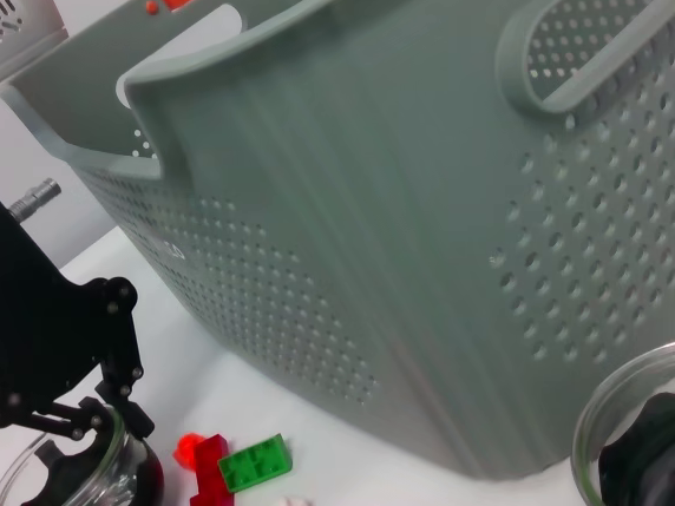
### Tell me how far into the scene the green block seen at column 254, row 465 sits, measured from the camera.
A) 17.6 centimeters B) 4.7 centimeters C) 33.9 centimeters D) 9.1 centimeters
C

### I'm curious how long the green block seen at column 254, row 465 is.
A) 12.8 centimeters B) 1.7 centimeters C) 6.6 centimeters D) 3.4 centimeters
D

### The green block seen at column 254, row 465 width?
1.8 centimeters.

